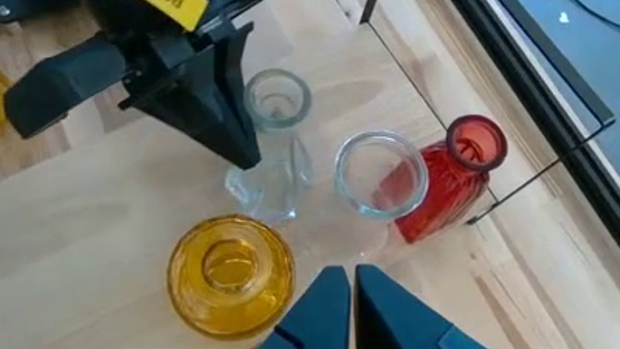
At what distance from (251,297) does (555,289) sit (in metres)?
0.296

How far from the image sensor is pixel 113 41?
0.246 metres

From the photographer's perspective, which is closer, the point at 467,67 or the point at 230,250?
the point at 230,250

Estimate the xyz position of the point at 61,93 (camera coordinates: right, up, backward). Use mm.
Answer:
(-98, 31, -197)

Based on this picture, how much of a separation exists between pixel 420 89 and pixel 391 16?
0.088 metres

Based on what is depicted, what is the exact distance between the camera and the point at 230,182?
37.2 cm

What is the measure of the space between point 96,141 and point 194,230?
0.151m

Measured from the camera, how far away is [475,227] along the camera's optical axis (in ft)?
1.467

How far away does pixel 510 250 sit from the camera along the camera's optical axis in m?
0.441

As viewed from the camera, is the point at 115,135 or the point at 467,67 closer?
the point at 115,135

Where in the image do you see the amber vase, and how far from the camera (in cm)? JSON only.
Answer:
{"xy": [231, 276], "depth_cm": 27.2}

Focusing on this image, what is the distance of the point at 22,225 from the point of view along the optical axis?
1.165 feet

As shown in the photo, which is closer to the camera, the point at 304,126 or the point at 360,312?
the point at 360,312

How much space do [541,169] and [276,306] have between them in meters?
0.319

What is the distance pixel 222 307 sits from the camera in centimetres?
26.6

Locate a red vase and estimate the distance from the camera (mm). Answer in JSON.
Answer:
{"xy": [456, 168], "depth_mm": 310}

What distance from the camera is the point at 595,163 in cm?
46.9

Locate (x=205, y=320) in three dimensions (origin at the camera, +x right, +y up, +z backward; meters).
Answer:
(-0.057, -0.079, -0.269)

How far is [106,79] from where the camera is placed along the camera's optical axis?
0.693 ft
